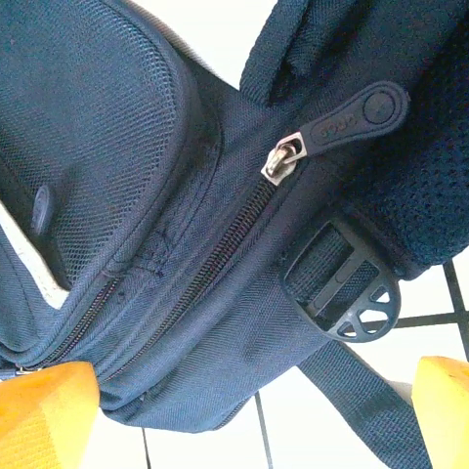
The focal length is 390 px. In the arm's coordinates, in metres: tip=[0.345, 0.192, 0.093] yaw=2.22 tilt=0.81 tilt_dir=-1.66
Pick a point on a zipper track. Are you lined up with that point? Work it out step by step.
Zipper track: at (263, 191)
Spot straight below the gripper: (345, 342)
Error right in the picture ≈ -0.014 m
Error up in the picture ≈ 0.051 m
Picture right, in the arm's axes = (cos(yaw), sin(yaw)) = (cos(2.22), sin(2.22)) = (-0.605, 0.797)
Picture up, in the arm's axes = (-sin(yaw), cos(yaw)) = (-0.797, -0.605)
Move = error right × picture right + error up × picture up = -0.014 × (-0.605, 0.797) + 0.051 × (-0.797, -0.605) = (-0.032, -0.042) m
New position = tip + move = (0.345, 0.192) + (-0.032, -0.042) = (0.313, 0.150) m
Length of the move = √((-0.032)² + (-0.042)²) = 0.053 m
Lined up (within 0.02 m)? 0.053 ≥ 0.02, so no
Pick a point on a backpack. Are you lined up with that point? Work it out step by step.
Backpack: at (196, 236)
Spot straight below the gripper: (345, 342)
Error right in the picture ≈ -0.039 m
Error up in the picture ≈ 0.037 m
Picture right, in the arm's axes = (cos(yaw), sin(yaw)) = (cos(2.22), sin(2.22)) = (-0.605, 0.797)
Picture up, in the arm's axes = (-sin(yaw), cos(yaw)) = (-0.797, -0.605)
Move = error right × picture right + error up × picture up = -0.039 × (-0.605, 0.797) + 0.037 × (-0.797, -0.605) = (-0.006, -0.053) m
New position = tip + move = (0.345, 0.192) + (-0.006, -0.053) = (0.339, 0.139) m
Length of the move = √((-0.006)² + (-0.053)²) = 0.053 m
Lined up (within 0.02 m)? 0.053 ≥ 0.02, so no
